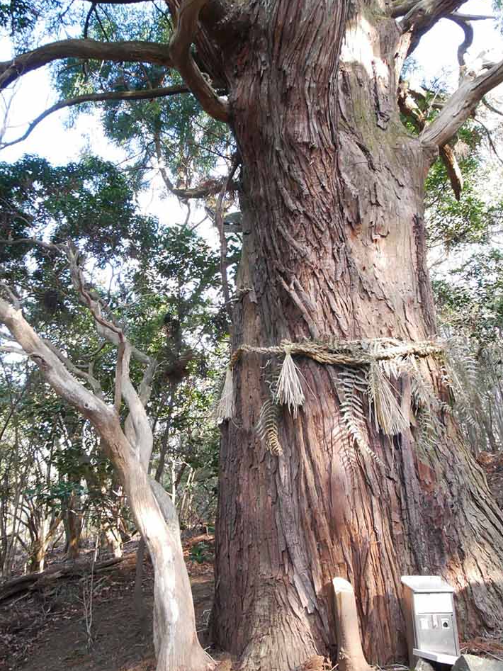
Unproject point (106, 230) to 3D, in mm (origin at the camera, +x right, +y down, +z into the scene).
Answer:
(-1439, -1053, 5367)

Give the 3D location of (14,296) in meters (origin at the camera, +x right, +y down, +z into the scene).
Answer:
(-1.43, -0.24, 3.29)

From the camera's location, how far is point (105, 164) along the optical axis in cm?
538

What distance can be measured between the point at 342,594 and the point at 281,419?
697 millimetres

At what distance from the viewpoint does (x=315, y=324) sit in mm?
2543

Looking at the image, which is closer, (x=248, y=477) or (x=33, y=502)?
(x=248, y=477)

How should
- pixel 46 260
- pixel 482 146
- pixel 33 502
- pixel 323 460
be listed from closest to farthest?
1. pixel 323 460
2. pixel 46 260
3. pixel 482 146
4. pixel 33 502

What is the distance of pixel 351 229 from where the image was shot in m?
2.72

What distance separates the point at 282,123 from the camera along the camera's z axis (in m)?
2.69

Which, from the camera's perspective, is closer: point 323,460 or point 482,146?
point 323,460

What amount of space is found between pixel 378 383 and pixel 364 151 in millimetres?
1301

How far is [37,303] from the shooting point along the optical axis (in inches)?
208

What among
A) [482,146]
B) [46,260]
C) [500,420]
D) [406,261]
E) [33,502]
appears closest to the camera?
[406,261]

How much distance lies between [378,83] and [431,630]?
271cm

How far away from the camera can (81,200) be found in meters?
5.09

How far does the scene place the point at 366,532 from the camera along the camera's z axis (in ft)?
7.47

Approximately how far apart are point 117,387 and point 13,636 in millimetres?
2828

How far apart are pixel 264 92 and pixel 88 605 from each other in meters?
3.50

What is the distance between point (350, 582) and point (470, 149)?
432 centimetres

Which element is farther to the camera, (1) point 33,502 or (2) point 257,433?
(1) point 33,502

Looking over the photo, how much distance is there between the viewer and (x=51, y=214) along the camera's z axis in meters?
4.99

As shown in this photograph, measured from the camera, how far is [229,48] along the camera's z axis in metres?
2.90

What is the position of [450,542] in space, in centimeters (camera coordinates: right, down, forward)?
(80, 82, 236)
